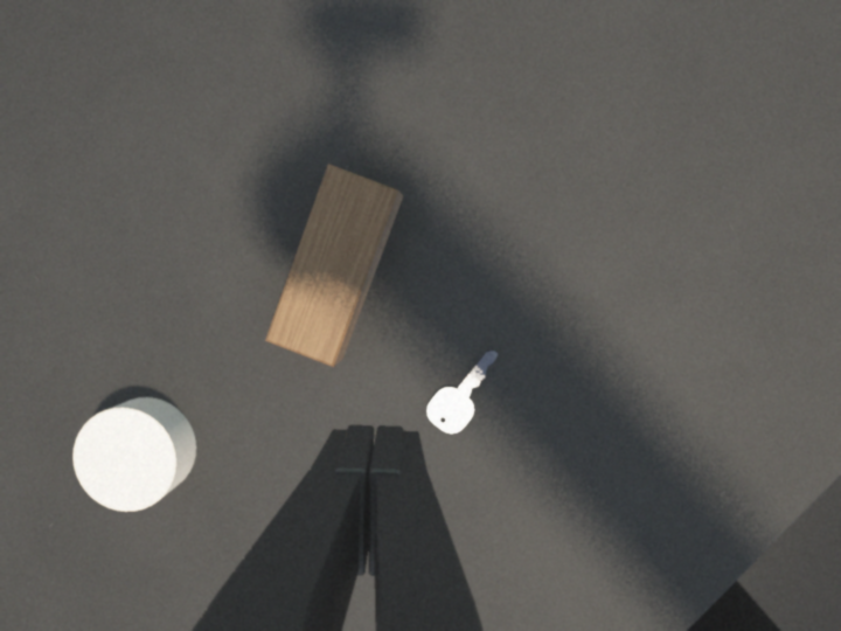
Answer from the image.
From the tips of the fingers, how far forward along the approach axis is the cylinder at (134,453)?
a) 12.1 cm
b) 17.7 cm
c) 25.8 cm
b) 17.7 cm

Distance and direction, both horizontal and vertical, from the gripper's aim to the block at (334,265)?
a) 3.4 cm to the left and 2.8 cm up
b) 3.4 cm to the right and 2.8 cm up
c) 3.4 cm to the right and 2.8 cm down
d) 3.4 cm to the left and 2.8 cm down
a) 3.4 cm to the left and 2.8 cm up

Is the gripper going to be short of the block at (334,265) even after moving 8 cm in the direction it points?
a) Yes
b) No
a) Yes

How much approach distance remains between the fingertips and the key at (458,399)?
a) 10.7 cm
b) 5.9 cm
c) 19.5 cm
c) 19.5 cm

To reach pixel (291,243), how far do I go left or right, up or down, forward or back?
a) 6.3 cm to the left, 3.6 cm up and 21.7 cm forward
b) 6.3 cm to the right, 3.6 cm down and 21.7 cm forward
c) 6.3 cm to the right, 3.6 cm up and 21.7 cm forward
d) 6.3 cm to the left, 3.6 cm down and 21.7 cm forward
a) 6.3 cm to the left, 3.6 cm up and 21.7 cm forward

